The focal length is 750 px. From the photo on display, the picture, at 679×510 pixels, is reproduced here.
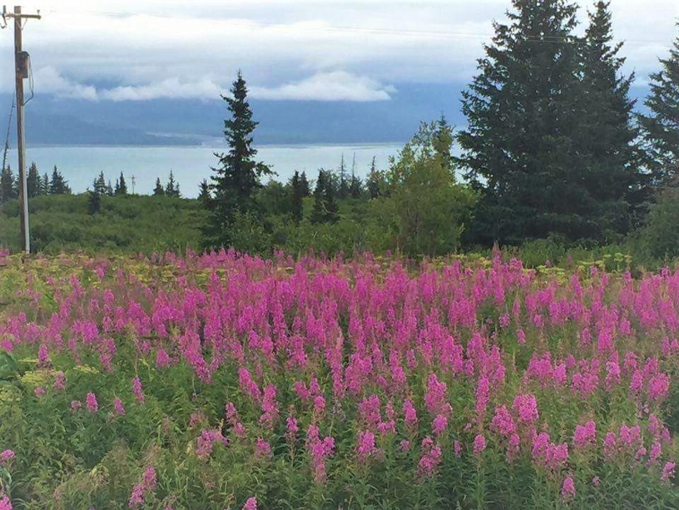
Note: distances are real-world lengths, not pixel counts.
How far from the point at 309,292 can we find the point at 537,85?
24275 millimetres

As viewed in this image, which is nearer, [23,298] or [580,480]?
[580,480]

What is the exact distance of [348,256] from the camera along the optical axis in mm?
14852

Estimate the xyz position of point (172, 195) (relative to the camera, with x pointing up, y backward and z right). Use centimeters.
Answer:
(439, -5541, -1242)

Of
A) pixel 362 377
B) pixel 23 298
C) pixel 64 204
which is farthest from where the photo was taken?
pixel 64 204

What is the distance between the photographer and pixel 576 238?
28.2m

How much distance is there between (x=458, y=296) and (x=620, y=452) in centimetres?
336

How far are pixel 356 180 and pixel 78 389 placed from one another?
5484 cm

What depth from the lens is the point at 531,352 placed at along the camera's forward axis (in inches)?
250

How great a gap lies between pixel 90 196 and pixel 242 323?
4569cm

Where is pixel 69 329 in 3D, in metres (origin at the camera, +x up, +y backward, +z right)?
(-0.64, -6.44, -2.33)

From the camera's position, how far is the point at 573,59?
94.9 feet

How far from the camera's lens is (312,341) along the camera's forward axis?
6.03 metres

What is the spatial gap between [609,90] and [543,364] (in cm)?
2791

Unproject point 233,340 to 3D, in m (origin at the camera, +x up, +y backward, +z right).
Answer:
(-0.66, -5.79, -0.82)

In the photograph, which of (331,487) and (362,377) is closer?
(331,487)

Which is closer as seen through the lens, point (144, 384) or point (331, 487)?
point (331, 487)

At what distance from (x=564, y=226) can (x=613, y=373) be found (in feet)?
78.5

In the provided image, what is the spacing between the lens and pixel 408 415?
14.3 ft

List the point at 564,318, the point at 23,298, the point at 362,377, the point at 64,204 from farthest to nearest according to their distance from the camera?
the point at 64,204
the point at 23,298
the point at 564,318
the point at 362,377

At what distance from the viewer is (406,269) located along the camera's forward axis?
10.6m

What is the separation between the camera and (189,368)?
5.50m

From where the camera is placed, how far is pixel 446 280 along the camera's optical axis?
8.45 meters
